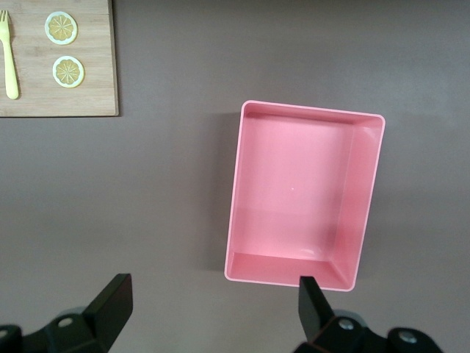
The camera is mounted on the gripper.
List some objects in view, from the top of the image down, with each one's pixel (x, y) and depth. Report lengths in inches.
- lemon slice: [60, 27]; 20.8 in
- wooden cutting board: [34, 55]; 21.1 in
- lemon slice: [68, 72]; 21.3 in
- pink plastic bin: [304, 177]; 23.0 in

